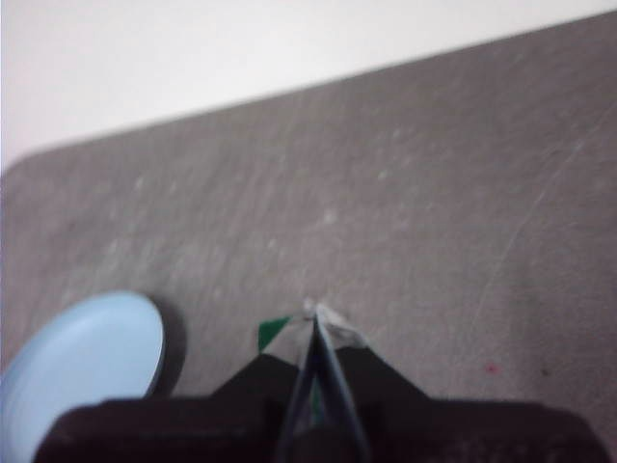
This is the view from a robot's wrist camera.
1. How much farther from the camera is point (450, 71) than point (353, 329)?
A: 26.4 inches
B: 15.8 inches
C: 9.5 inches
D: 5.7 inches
C
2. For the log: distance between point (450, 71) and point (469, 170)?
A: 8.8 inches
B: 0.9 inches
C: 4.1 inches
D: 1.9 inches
A
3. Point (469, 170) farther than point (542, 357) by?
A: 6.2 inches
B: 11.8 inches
A
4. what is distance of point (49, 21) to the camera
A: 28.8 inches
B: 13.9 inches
A
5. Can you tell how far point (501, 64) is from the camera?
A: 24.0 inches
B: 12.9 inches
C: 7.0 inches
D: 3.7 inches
A
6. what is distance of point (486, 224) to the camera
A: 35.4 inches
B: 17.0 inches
B
